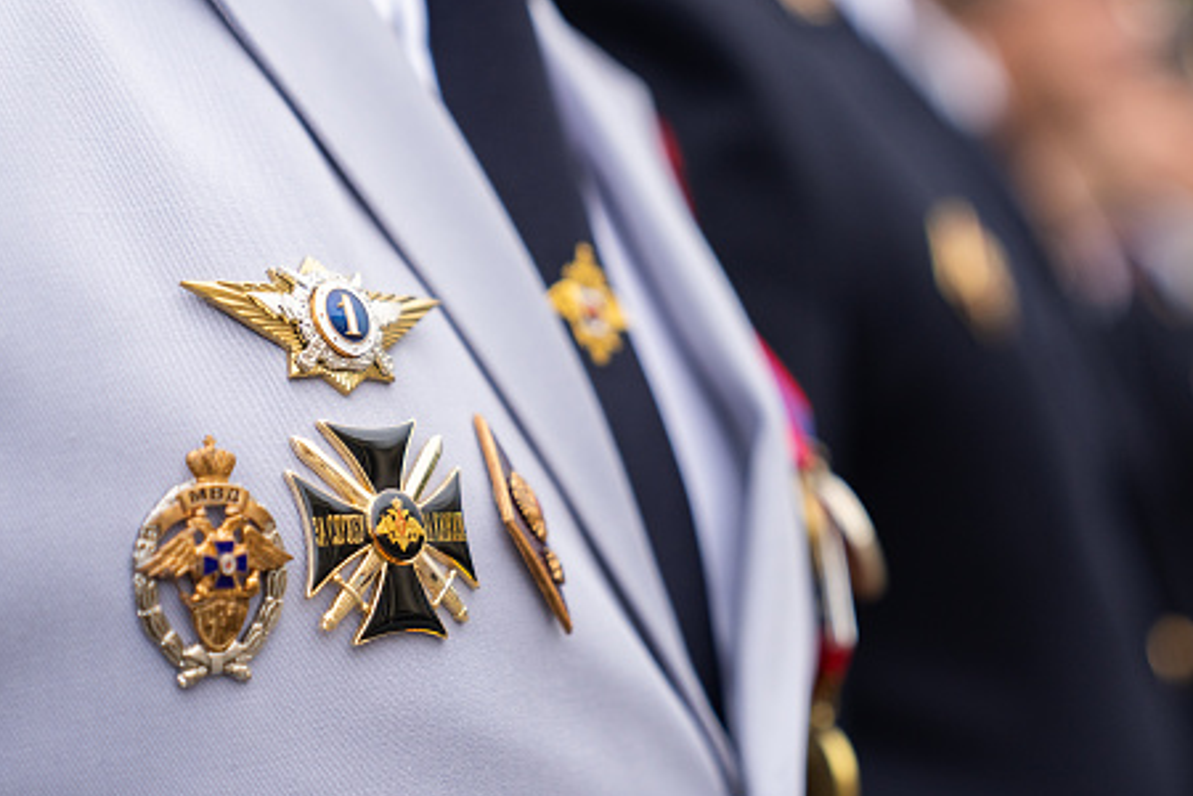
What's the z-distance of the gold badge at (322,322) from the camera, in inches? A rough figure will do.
Roughly 17 in.
